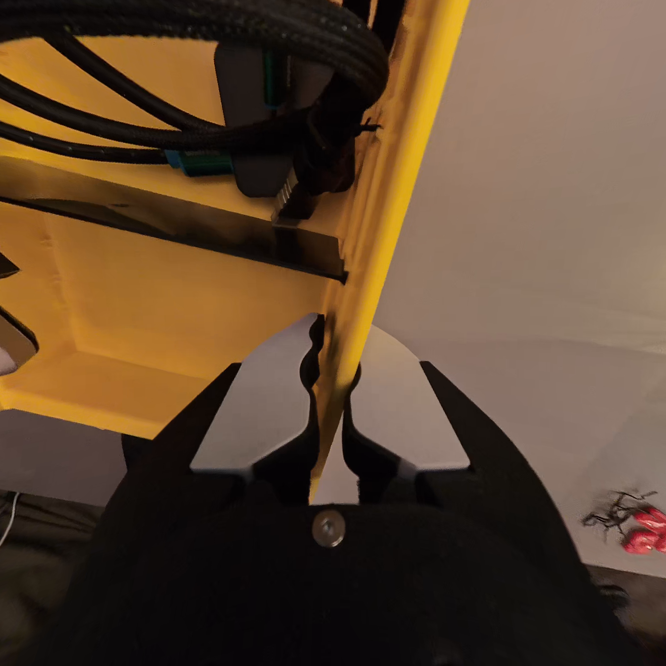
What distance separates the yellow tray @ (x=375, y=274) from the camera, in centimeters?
8.1cm
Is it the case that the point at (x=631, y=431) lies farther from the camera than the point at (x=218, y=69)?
Yes
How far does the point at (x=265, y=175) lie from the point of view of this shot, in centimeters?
13.9cm
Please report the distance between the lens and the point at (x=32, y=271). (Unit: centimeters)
17.7cm
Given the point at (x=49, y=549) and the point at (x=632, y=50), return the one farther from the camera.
The point at (x=49, y=549)
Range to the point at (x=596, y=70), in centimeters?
12.5cm
